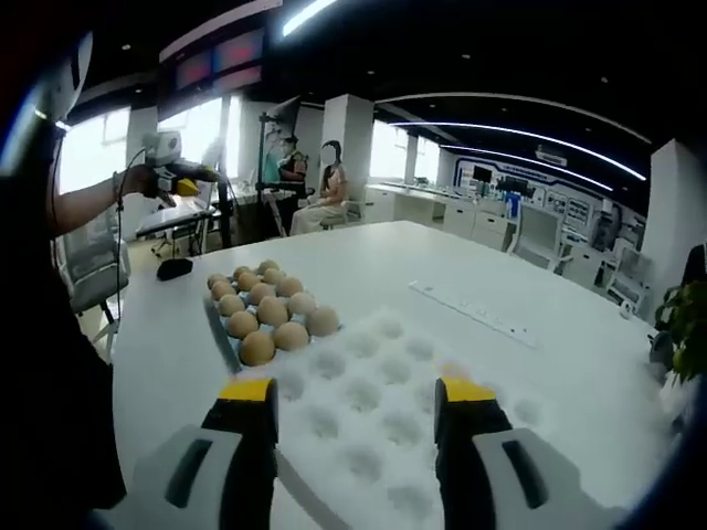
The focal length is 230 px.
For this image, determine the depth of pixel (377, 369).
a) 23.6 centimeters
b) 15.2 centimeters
a
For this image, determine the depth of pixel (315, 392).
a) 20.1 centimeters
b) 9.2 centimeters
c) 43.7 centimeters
a
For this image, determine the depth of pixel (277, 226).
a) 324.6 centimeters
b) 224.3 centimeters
b
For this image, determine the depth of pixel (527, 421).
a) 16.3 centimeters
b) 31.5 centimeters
a
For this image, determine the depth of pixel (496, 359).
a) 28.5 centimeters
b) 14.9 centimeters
a
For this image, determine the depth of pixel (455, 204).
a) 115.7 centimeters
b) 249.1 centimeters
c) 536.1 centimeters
b
